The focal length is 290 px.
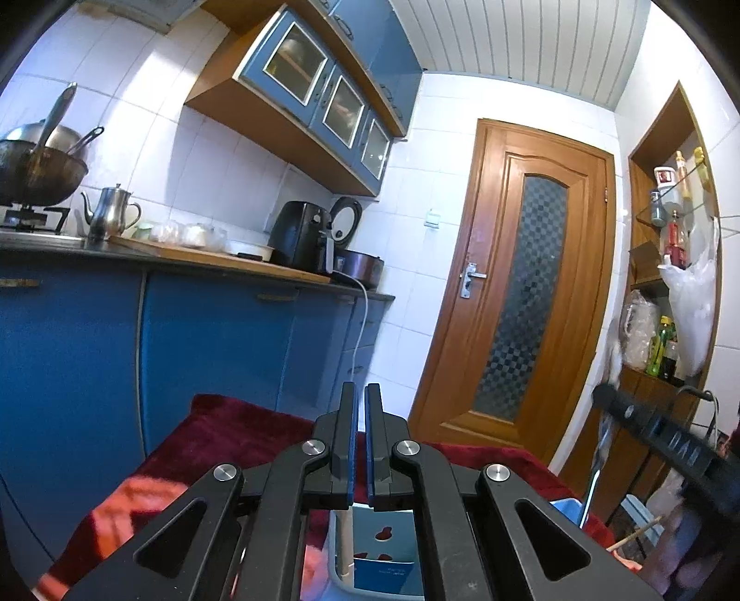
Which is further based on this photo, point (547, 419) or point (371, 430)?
point (547, 419)

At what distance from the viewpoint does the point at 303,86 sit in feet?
2.48

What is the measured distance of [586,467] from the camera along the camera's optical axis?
805mm

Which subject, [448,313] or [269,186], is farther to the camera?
[448,313]

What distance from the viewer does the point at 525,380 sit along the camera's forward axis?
1242 mm

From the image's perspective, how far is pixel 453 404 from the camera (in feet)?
4.49

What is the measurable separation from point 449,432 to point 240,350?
3.807ft

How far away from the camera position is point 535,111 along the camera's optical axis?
1.14 m

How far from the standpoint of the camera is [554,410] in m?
1.17

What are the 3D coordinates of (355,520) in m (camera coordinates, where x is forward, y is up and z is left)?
(0.132, -0.115, 0.005)

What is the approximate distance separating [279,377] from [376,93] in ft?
4.27

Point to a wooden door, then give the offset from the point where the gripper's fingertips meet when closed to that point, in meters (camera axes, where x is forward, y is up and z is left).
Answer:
(523,296), offset (1.113, 0.133, -0.781)

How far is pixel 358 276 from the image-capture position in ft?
4.36

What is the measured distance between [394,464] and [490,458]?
1.416ft

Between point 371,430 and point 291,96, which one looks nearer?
point 371,430

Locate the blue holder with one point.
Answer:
(384, 564)

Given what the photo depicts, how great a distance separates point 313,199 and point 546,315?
1.37 m

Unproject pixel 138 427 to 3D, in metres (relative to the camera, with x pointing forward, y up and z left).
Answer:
(0.409, -0.224, 0.453)

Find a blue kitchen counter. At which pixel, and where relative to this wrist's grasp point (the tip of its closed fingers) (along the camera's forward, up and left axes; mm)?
[208, 264], offset (348, 134, 293)

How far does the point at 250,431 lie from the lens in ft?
1.10

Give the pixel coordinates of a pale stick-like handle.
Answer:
(345, 541)
